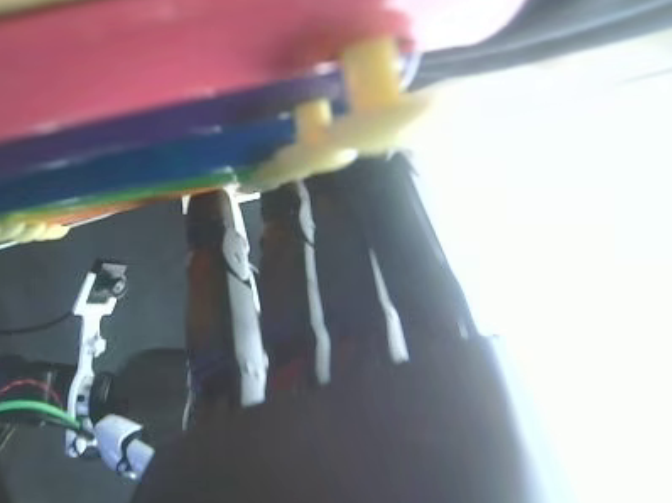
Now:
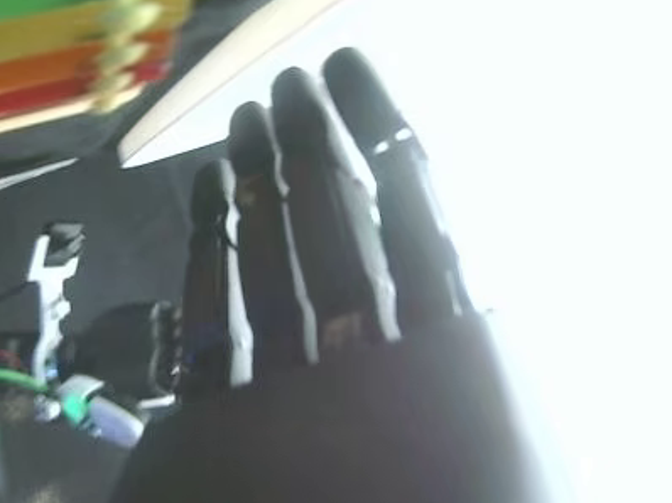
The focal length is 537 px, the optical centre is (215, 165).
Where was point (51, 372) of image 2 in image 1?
[82, 408]
